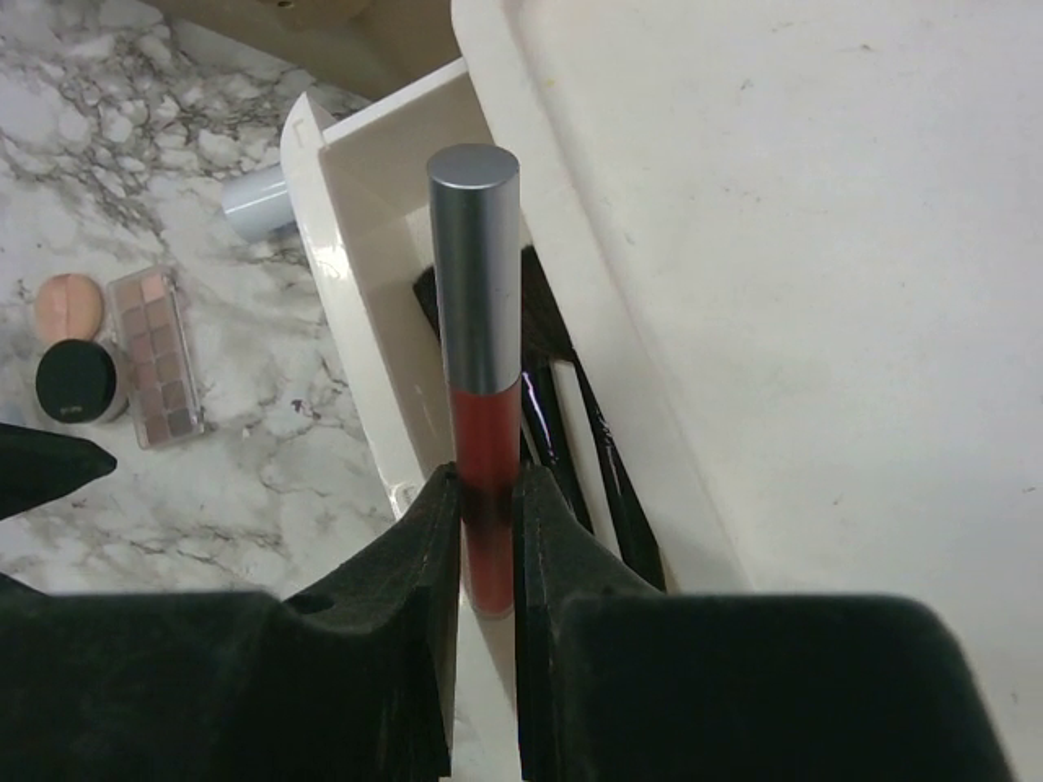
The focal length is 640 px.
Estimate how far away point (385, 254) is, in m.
0.228
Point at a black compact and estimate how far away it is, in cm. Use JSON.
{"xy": [74, 383], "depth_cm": 45.7}
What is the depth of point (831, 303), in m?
0.156
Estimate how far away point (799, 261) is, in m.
0.158
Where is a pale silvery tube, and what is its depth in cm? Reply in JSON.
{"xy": [261, 196], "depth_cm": 41.7}
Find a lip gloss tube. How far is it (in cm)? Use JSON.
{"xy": [478, 326], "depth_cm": 10.1}
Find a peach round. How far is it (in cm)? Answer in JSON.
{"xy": [66, 302], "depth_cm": 47.9}
